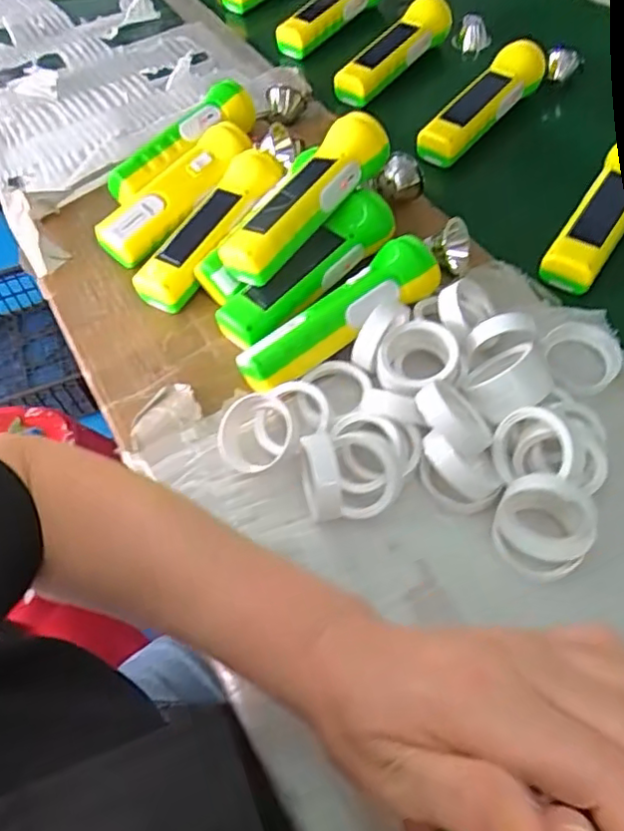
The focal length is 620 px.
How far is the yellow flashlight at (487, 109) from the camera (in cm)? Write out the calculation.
Edges: (426, 162), (541, 47)
Real span ≈ 14.5 cm
Span in pixels = √((541 − 426)² + (162 − 47)²) = 163 px
Distance = focal length × real span ÷ span in pixels = 620 × 14.5 ÷ 163 = 55.2 cm
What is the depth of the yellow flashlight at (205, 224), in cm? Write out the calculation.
Edges: (273, 156), (146, 303)
Real span ≈ 16.5 cm
Span in pixels = √((273 − 146)² + (303 − 156)²) = 194 px
Distance = focal length × real span ÷ span in pixels = 620 × 16.5 ÷ 194 = 52.7 cm
